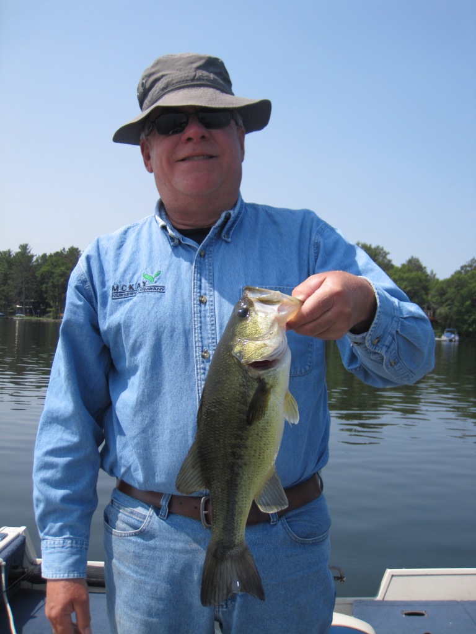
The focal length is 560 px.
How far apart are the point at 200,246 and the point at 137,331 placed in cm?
52

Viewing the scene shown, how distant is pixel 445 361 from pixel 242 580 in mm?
48838

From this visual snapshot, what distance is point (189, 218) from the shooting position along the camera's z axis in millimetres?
2881

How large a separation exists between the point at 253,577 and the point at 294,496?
1.64 feet

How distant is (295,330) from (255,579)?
96cm

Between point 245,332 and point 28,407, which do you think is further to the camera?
point 28,407

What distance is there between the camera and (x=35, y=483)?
274cm

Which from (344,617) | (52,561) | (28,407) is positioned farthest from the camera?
(28,407)

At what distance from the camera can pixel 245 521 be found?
218 centimetres

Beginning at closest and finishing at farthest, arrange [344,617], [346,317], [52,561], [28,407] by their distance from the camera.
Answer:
[346,317], [52,561], [344,617], [28,407]

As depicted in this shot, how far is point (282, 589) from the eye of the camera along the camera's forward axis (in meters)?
2.40

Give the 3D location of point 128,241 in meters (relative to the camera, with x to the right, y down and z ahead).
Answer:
(-0.58, -0.40, 2.96)

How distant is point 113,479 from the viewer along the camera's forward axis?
10977mm

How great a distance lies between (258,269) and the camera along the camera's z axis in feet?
8.95

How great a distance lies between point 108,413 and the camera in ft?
9.70

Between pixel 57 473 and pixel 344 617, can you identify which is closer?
pixel 57 473

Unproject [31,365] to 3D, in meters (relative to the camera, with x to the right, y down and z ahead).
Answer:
(-11.01, 2.59, 29.59)

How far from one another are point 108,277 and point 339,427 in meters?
15.4

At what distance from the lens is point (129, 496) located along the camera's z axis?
2674 millimetres

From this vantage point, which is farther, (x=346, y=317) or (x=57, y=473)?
(x=57, y=473)

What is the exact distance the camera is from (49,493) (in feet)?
8.86

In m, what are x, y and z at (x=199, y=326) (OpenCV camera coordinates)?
(-0.18, 0.05, 2.64)

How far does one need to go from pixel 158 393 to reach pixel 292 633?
3.96ft
